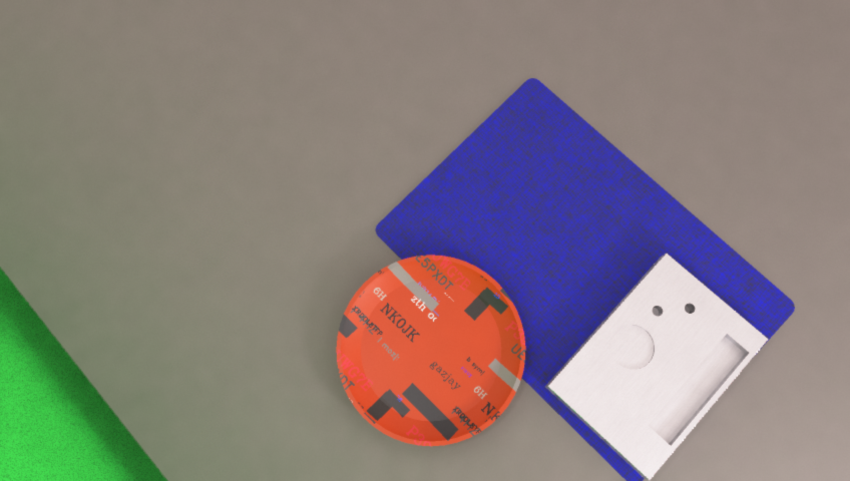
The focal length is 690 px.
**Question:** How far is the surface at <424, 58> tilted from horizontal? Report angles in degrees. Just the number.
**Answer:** 0

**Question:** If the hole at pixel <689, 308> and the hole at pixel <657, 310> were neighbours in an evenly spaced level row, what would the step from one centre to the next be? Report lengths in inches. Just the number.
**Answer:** 1.4

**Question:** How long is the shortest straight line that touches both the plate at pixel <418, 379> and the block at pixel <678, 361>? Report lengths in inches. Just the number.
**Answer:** 1.1

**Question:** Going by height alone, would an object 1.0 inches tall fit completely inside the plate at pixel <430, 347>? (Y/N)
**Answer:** N

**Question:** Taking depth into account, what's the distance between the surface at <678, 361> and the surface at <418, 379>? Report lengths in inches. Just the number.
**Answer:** 10.8

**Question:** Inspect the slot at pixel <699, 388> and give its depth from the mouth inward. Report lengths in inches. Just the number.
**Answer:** 0.4

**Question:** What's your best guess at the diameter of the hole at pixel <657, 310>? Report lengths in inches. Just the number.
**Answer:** 0.5

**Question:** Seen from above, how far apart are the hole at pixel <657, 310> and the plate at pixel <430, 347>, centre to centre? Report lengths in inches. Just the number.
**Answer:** 9.7

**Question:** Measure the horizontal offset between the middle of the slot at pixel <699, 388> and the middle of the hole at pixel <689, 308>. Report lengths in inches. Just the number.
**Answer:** 3.3

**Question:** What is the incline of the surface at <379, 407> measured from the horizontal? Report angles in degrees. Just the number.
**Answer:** 31

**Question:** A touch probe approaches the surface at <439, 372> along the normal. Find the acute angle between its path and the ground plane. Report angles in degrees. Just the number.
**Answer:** 90

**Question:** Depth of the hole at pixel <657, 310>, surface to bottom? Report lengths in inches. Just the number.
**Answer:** 0.6

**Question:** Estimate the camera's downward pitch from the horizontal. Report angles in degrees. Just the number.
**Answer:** 77

